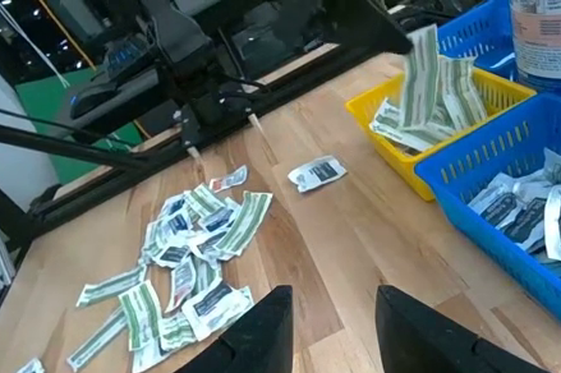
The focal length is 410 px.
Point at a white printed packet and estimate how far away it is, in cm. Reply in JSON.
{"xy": [322, 171], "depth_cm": 45.9}
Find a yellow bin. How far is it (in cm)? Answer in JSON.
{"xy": [504, 93], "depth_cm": 33.9}
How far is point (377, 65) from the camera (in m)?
0.617
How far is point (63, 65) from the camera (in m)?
3.182
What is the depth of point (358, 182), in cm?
41.9
